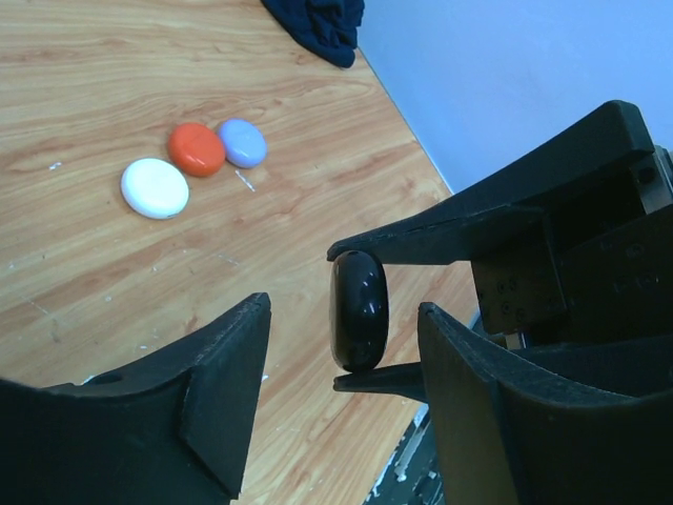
Farther one, pixel (x=645, y=196) or pixel (x=153, y=32)?
pixel (x=153, y=32)
Pixel (x=108, y=464) — depth (centimeters)? Number only.
5.6
Give me the range from the camera to pixel (x=448, y=147). I need it in centimeters. Number only.
75.2
How far away does pixel (x=271, y=80) sit from the point where this was shot (centimeters)? Number only.
48.8
depth of pixel (x=98, y=29)
I need it in centimeters. Number only.
35.3
Would you say pixel (x=153, y=219) lies more than 23 centimeters from where the camera is?
Yes
How far does pixel (x=98, y=29) sit from pixel (x=153, y=219) (centimeters)? Number only.
18.3
